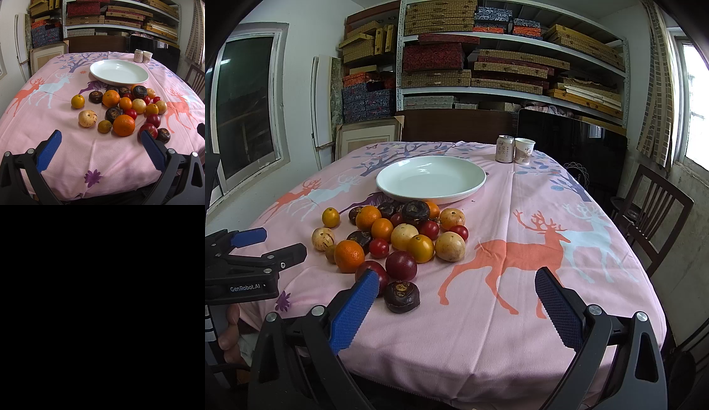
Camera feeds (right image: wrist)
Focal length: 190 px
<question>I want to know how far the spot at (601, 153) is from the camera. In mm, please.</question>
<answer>Close to 1146 mm.</answer>
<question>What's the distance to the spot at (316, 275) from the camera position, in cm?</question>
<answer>About 19.8 cm.</answer>
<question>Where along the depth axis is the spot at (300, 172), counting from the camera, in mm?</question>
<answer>I'd estimate 1119 mm.</answer>
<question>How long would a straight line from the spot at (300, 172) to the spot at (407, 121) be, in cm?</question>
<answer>Straight line: 96.3 cm.</answer>
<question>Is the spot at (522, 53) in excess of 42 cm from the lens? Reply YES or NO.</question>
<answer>YES</answer>
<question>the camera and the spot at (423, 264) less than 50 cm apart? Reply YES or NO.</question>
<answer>YES</answer>
